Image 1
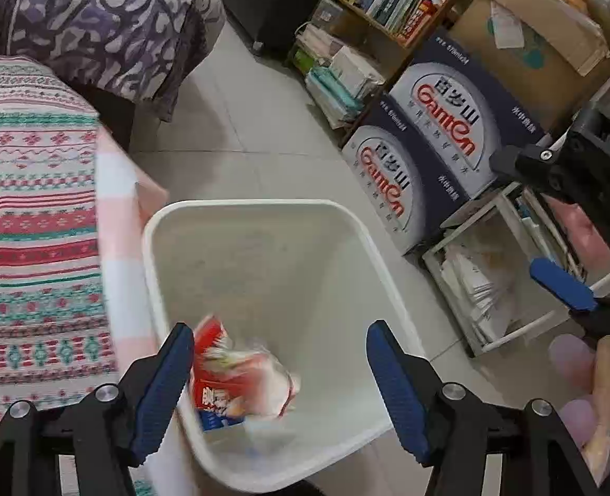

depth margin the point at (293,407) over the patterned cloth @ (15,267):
12 inches
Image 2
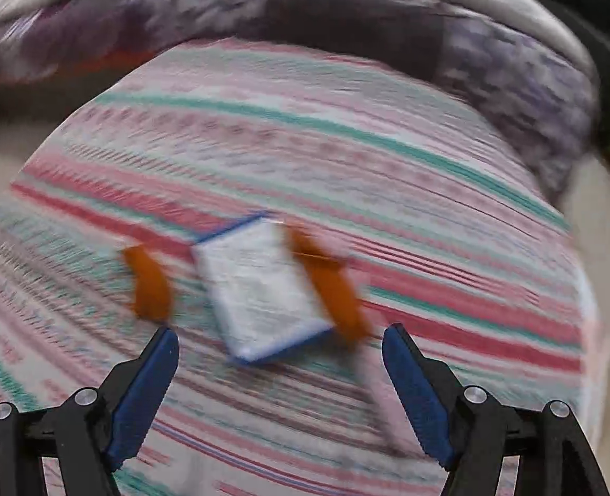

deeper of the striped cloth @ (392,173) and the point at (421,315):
The striped cloth @ (392,173)
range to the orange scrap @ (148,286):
7 inches
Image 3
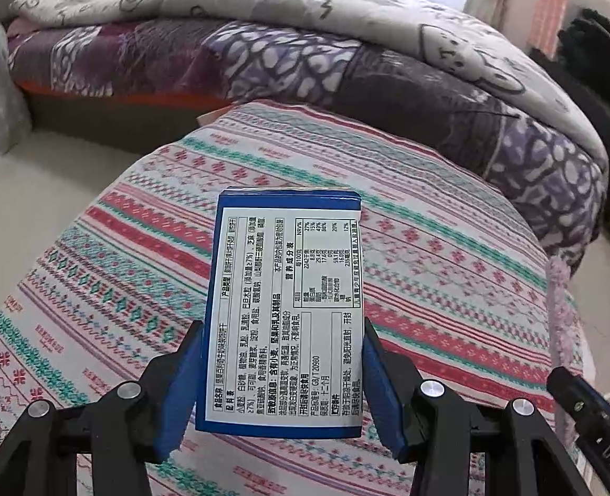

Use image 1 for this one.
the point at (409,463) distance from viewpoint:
20 inches
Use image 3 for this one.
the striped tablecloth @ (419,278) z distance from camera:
12 inches
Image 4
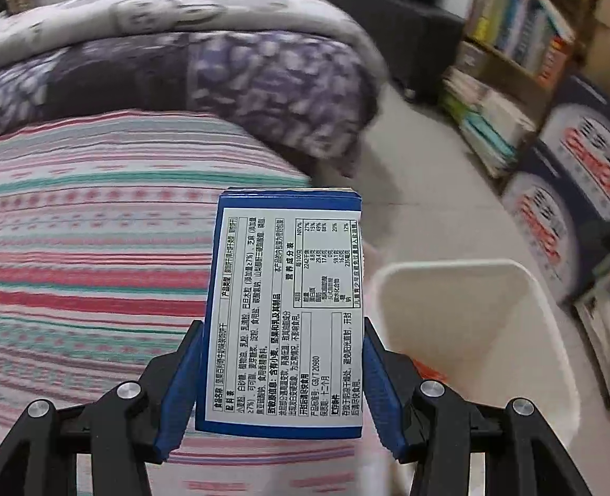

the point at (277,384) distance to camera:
4 inches
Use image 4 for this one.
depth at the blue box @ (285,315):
4 inches
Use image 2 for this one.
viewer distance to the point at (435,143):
11 inches
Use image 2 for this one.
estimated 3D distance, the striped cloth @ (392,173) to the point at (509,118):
11 inches
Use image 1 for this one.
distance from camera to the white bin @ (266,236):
13 inches
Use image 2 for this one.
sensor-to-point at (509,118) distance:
14 inches
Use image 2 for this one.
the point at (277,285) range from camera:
8 inches
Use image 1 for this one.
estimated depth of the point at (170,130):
26 inches
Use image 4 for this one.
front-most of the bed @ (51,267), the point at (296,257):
The point at (296,257)
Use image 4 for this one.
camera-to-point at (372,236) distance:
27 inches
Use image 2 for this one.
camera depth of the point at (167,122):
11 inches
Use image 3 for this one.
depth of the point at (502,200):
16 inches
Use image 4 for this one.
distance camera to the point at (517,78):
34 inches
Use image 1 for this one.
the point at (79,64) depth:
12 inches
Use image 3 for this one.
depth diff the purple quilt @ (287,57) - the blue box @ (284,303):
14 inches
